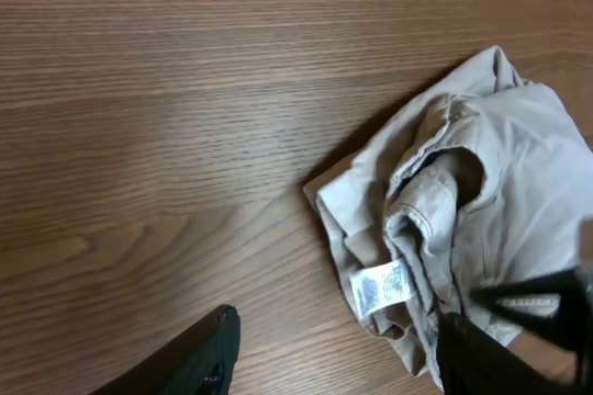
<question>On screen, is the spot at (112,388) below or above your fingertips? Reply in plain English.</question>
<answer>In the picture, the spot at (112,388) is below the fingertips.</answer>
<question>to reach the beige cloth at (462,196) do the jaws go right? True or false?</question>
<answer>True.</answer>
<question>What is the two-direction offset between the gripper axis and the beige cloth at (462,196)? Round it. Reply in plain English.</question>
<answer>Aligning the claw with the beige cloth at (462,196) in gripper coordinates takes 4 in to the right and 2 in down.</answer>
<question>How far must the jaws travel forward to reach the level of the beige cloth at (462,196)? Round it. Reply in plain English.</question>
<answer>The beige cloth at (462,196) lies ahead of the gripper tips, along the gripper axis, by 7 in.</answer>
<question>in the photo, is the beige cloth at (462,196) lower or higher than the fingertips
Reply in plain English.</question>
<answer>The beige cloth at (462,196) is higher in the photo.</answer>
